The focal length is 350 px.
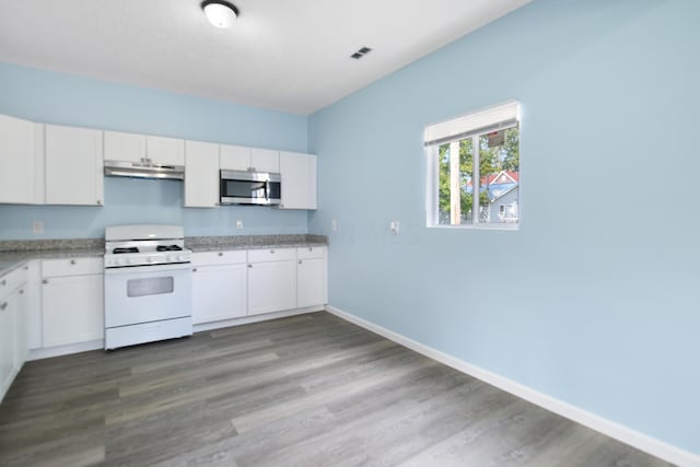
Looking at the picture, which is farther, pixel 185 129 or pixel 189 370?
pixel 185 129

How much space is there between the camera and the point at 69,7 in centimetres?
248

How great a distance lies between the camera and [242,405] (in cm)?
238

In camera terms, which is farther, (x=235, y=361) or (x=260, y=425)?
(x=235, y=361)

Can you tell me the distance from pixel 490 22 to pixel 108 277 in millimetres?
3855

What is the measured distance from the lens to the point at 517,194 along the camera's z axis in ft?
8.38

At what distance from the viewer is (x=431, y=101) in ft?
10.3

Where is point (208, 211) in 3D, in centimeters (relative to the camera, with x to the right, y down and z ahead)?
(-176, -27, 441)

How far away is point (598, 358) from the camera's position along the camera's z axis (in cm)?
209

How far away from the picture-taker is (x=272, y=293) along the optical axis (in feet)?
14.1

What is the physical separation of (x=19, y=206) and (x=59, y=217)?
32 cm

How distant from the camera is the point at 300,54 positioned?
3.21m

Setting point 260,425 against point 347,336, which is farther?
point 347,336

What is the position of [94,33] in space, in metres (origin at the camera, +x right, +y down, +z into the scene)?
(-2.03, -1.59, 2.82)

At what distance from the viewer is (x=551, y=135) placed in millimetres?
2291

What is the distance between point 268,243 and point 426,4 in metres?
3.35

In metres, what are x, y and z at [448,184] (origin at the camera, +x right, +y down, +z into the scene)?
(0.89, -0.44, 3.19)

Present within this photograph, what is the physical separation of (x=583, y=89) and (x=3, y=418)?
13.4 ft

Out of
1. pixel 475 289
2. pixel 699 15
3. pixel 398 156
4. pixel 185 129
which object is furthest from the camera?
pixel 185 129

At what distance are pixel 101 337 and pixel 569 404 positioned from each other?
3847mm

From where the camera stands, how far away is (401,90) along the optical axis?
11.4 ft

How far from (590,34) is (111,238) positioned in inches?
173

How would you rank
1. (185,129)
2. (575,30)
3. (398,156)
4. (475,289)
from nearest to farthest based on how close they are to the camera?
(575,30)
(475,289)
(398,156)
(185,129)
